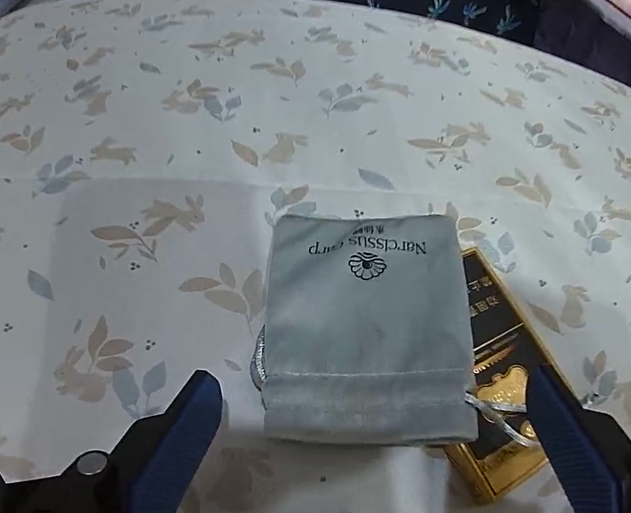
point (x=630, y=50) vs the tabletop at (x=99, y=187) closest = the tabletop at (x=99, y=187)
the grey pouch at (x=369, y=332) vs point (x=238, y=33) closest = the grey pouch at (x=369, y=332)
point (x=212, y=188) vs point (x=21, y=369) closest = point (x=21, y=369)
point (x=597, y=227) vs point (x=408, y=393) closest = point (x=408, y=393)
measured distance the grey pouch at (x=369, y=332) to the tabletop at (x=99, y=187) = 14.4 centimeters
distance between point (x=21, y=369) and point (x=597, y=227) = 29.1 centimeters
